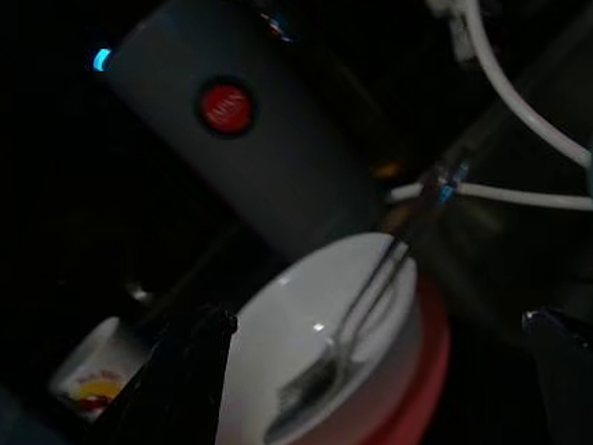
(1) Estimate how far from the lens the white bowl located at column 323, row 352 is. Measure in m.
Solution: Approx. 0.357 m
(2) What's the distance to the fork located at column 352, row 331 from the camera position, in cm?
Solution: Approx. 34.8 cm
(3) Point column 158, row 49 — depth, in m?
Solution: Approx. 0.424 m
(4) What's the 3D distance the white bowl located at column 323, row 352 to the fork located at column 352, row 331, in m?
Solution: Approx. 0.025 m
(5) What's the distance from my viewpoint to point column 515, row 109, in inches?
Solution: Approx. 16.5 in
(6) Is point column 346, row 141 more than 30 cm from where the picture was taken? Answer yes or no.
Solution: Yes
